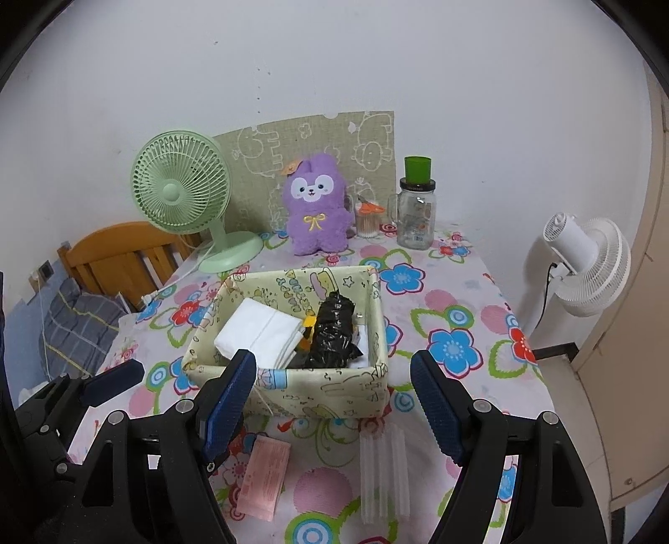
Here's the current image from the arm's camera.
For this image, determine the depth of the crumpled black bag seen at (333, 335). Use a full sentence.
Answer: From the viewpoint of this photo, the crumpled black bag seen at (333, 335) is 27.2 cm away.
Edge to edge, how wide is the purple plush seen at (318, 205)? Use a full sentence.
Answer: Width-wise, the purple plush seen at (318, 205) comes in at 12.3 cm.
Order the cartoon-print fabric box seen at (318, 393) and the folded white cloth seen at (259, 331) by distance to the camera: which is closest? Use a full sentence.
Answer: Of the cartoon-print fabric box seen at (318, 393) and the folded white cloth seen at (259, 331), the shallower in depth is the cartoon-print fabric box.
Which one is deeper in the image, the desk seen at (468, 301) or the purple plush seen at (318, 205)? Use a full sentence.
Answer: For the purple plush seen at (318, 205) versus the desk seen at (468, 301), the deeper object is the purple plush.
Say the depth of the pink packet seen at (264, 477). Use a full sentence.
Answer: Measured from the camera, the pink packet seen at (264, 477) is 19.6 cm away.
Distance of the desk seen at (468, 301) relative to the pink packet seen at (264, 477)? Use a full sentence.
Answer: As the crow flies, the pink packet seen at (264, 477) to the desk seen at (468, 301) is 37.2 cm.
